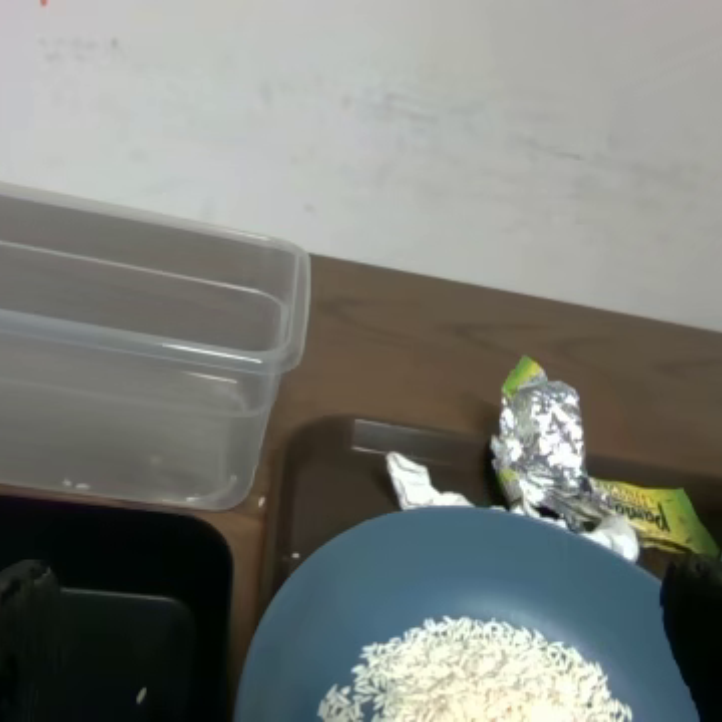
(1) How far ahead, along the approach direction, is the foil wrapper at (540,452) from the gripper fingers?
Solution: 0.23 meters
(2) Where does the foil wrapper at (540,452) sit, left or right, with respect to the gripper?
Solution: Right
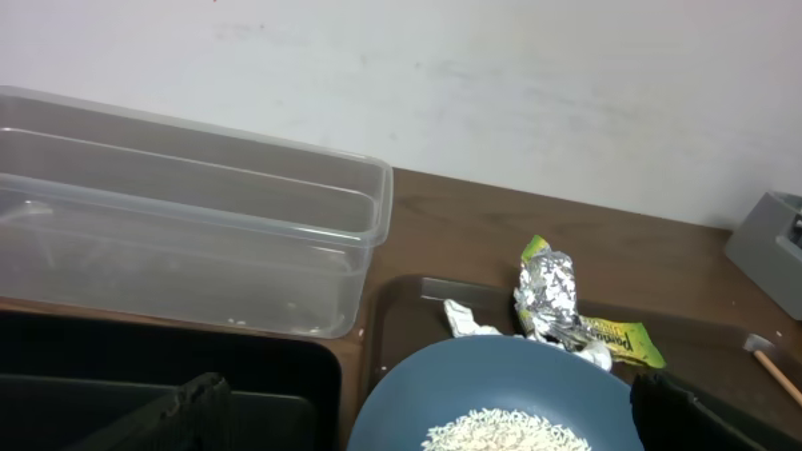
(3) How far ahead, along the approach direction, is the foil wrapper at (547,294) from the gripper fingers?
Solution: 0.24 meters
(4) Where does the foil wrapper at (547,294) sit, left or right, with respect to the gripper?
Solution: Right
